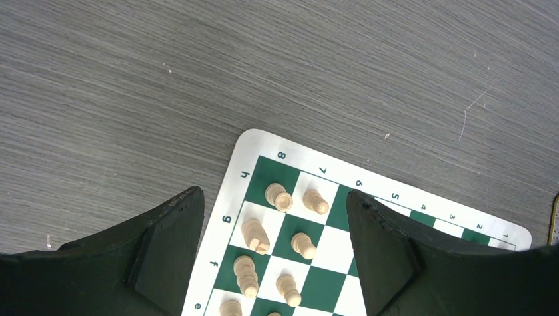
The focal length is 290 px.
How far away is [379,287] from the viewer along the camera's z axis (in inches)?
3.92

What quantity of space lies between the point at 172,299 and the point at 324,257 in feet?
0.54

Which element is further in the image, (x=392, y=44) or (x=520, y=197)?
(x=520, y=197)

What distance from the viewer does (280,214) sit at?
234 mm

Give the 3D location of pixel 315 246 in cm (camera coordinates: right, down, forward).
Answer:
(3.1, 7.5, 24.4)

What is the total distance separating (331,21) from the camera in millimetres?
232

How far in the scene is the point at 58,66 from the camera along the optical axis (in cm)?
18.7

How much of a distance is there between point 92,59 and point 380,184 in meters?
0.24

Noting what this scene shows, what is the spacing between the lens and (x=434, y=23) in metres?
0.26

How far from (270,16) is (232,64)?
47 mm

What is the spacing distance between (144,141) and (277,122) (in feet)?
0.33

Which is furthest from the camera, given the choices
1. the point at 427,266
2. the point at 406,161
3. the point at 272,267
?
the point at 406,161

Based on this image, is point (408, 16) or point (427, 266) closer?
point (427, 266)

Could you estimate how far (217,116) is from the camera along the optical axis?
216mm

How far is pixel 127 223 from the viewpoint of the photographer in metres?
0.10

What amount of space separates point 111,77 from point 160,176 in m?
0.07

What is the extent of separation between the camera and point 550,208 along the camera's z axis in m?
0.31

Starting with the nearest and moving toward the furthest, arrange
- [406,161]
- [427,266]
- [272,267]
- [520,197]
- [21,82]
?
[427,266] < [21,82] < [272,267] < [406,161] < [520,197]

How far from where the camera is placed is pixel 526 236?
0.30m

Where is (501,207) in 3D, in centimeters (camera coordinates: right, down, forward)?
(23.0, 5.2, 29.5)

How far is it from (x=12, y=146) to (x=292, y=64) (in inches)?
7.85

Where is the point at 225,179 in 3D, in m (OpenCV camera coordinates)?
(-0.041, 0.017, 0.221)
